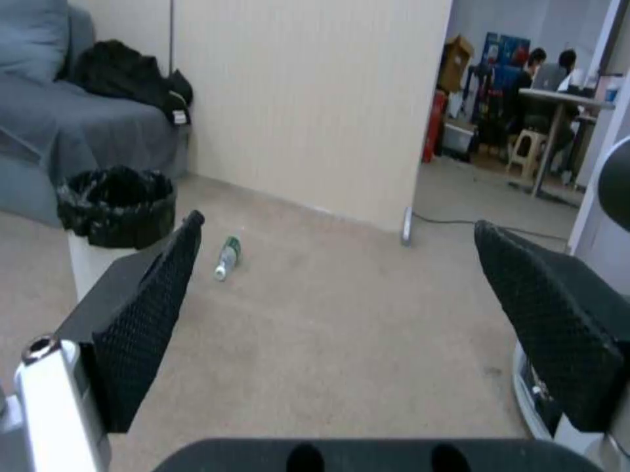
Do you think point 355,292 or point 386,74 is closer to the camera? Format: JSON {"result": "point 355,292"}
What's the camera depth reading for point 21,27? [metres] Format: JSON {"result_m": 1.4}
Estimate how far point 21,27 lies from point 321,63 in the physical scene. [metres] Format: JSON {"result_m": 1.3}
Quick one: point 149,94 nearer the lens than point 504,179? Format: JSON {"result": true}
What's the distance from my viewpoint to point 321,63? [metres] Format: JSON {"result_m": 1.5}
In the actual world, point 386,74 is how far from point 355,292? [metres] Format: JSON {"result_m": 0.8}
